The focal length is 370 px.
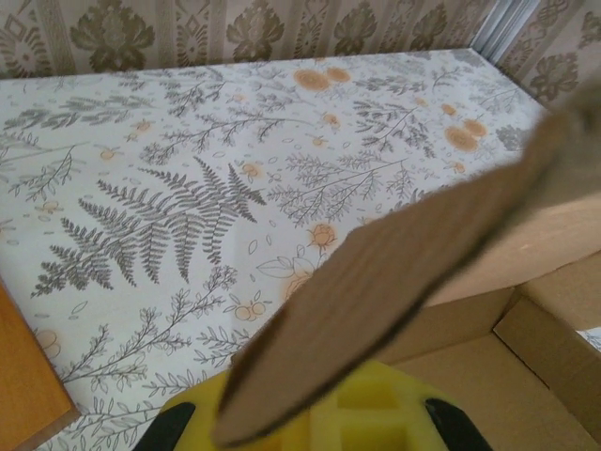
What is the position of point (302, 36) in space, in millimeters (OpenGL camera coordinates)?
(-1, 222, -425)

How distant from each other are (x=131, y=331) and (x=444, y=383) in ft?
0.634

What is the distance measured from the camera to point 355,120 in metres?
0.382

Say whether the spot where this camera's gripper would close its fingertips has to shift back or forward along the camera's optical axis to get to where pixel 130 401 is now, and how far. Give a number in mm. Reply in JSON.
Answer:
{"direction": "forward", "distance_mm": 91}

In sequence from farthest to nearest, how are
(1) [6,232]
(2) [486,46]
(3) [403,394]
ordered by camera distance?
(2) [486,46] → (1) [6,232] → (3) [403,394]

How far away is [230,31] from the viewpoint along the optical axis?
0.375 metres

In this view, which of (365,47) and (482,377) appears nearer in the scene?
(482,377)

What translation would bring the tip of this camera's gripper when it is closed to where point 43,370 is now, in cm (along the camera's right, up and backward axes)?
(-12.2, -3.2, -7.4)

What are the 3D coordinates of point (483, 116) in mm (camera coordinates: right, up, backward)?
(227, 138, -460)

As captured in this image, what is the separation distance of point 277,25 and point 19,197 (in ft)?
0.991

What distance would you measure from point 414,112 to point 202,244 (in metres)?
0.301

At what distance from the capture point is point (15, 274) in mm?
206

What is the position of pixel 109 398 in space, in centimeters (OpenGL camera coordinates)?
(-9.8, -8.7, -18.2)

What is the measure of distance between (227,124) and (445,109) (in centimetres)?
27.4

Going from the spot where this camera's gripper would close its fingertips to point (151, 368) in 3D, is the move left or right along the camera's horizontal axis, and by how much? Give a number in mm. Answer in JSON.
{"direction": "left", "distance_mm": 84}

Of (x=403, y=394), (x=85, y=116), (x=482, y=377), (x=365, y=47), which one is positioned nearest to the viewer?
(x=403, y=394)

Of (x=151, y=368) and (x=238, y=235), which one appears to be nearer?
(x=151, y=368)

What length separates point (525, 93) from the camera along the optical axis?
1.763 feet

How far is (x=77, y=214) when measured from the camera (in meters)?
0.238

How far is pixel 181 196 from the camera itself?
268mm

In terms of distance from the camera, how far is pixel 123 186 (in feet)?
0.854

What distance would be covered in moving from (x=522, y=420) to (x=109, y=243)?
28.4 cm

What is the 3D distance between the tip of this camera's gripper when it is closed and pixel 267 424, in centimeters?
3.6

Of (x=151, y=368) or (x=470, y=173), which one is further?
(x=470, y=173)

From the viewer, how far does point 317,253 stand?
0.269 m

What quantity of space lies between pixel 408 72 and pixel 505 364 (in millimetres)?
374

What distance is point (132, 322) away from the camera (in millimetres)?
207
